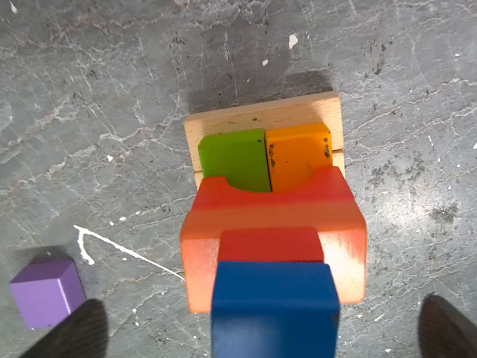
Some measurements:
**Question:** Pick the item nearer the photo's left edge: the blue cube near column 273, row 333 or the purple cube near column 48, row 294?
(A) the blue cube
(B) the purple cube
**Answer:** (B)

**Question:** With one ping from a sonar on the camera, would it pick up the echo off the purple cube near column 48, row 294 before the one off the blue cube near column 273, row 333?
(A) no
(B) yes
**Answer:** (A)

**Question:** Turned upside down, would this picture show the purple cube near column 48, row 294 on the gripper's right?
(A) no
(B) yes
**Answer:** (B)

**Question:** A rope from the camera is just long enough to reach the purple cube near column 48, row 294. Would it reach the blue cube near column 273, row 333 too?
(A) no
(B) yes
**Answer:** (B)

